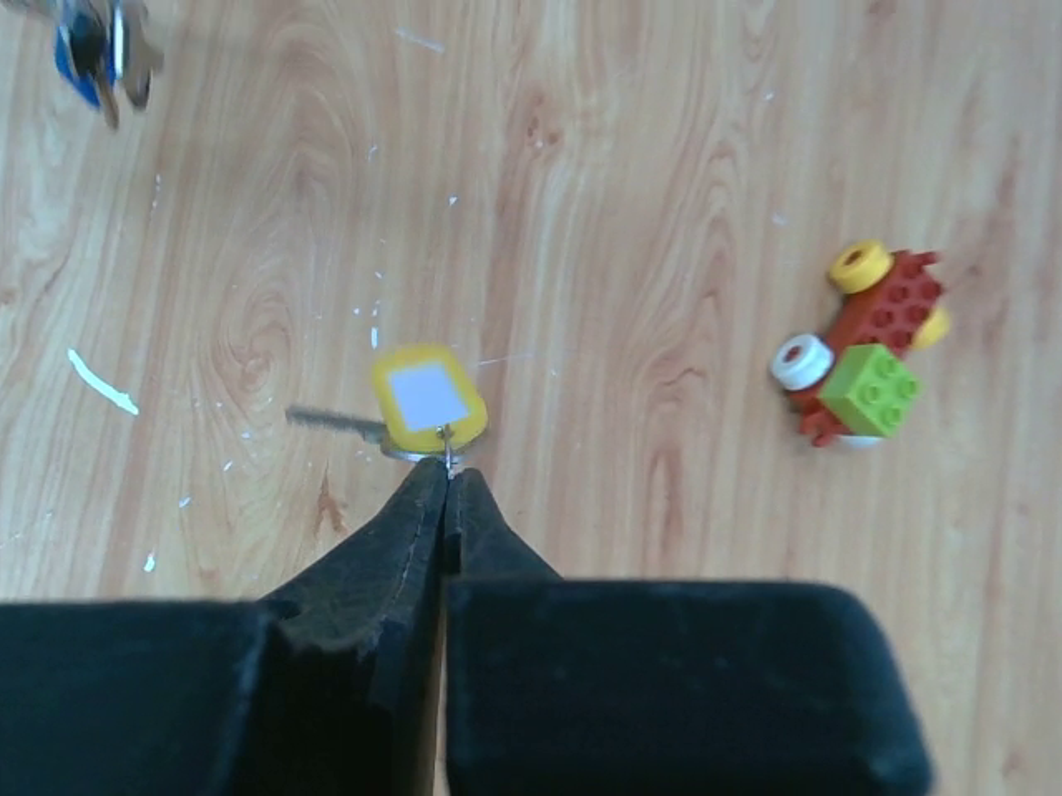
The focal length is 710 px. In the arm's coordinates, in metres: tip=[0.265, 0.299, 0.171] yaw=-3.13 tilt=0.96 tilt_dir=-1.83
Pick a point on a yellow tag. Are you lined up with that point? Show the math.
Yellow tag: pixel (428, 397)
Where the gripper would land if lowered straight down: (335, 449)
Gap right in the image ≈ -0.001 m
Gap up in the image ≈ 0.018 m
Image right, in the arm's axes = (cos(yaw), sin(yaw)) = (cos(-3.13), sin(-3.13)) = (-1.000, -0.012)
Image up, in the arm's axes = (-sin(yaw), cos(yaw)) = (0.012, -1.000)
Move = gap right × image right + gap up × image up = -0.001 × (-1.000, -0.012) + 0.018 × (0.012, -1.000) = (0.001, -0.018) m
Target = tip + move = (0.265, 0.299) + (0.001, -0.018) = (0.266, 0.281) m
Distance to move = √(0.001² + (-0.018)²) = 0.018 m
Lined up (within 0.02 m)? 0.018 < 0.02, so yes
